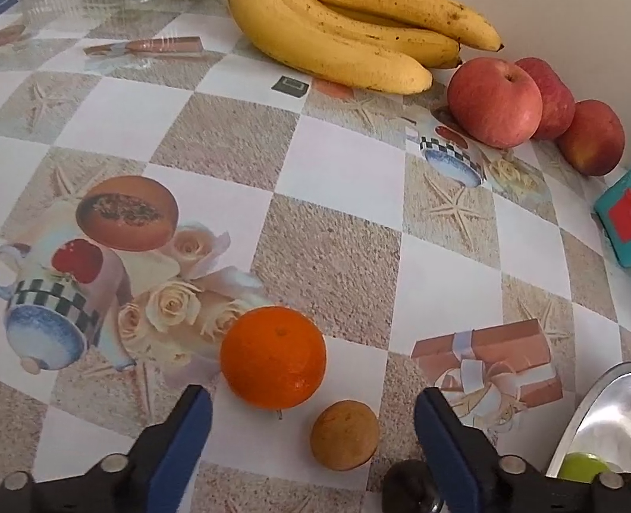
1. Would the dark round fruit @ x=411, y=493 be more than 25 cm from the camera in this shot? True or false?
false
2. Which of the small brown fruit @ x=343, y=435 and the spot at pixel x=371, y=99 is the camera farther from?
spot at pixel x=371, y=99
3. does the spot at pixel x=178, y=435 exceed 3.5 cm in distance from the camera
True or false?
true
